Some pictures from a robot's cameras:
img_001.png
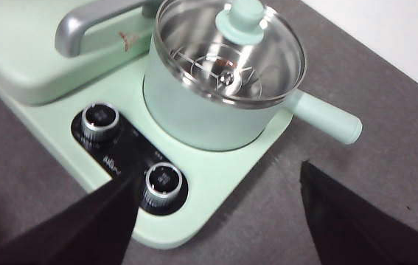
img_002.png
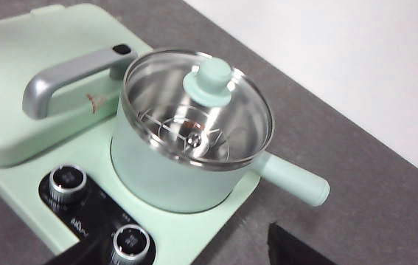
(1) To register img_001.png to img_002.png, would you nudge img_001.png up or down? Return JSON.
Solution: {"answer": "down"}
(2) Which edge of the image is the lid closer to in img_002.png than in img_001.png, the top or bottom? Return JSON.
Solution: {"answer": "bottom"}
